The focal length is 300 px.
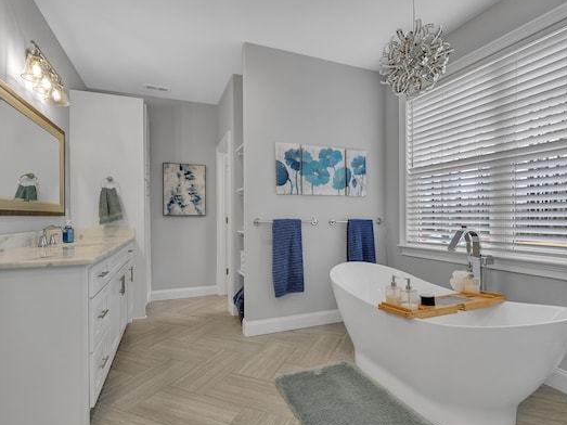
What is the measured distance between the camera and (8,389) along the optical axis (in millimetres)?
1379

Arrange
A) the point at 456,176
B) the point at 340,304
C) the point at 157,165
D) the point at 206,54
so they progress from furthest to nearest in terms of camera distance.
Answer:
the point at 157,165, the point at 206,54, the point at 456,176, the point at 340,304

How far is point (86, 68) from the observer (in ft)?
10.7

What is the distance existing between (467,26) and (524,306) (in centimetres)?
217

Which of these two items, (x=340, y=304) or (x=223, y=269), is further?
(x=223, y=269)

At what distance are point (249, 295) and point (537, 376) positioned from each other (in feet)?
6.66

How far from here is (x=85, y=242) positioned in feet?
8.59

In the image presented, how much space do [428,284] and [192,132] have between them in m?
3.39

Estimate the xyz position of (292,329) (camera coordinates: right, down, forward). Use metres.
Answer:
(0.09, 1.11, 2.87)

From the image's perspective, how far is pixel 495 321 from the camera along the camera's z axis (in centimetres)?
181

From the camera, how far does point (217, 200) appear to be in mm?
4151

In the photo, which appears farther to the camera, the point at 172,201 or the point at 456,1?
the point at 172,201

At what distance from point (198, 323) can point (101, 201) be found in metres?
1.56

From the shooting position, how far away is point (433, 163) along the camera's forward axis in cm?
274

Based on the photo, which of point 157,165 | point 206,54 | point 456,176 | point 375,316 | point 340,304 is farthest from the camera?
point 157,165

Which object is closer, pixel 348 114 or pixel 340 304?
pixel 340 304

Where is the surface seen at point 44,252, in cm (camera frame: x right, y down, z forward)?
(-135, 23, 176)

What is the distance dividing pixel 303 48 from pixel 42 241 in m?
2.58

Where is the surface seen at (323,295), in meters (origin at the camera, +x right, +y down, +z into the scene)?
(0.40, 0.83, 3.02)

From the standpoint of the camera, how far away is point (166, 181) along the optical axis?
4.01m

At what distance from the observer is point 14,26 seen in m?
2.01

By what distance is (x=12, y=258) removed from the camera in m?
1.51

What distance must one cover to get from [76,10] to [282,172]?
1.97m
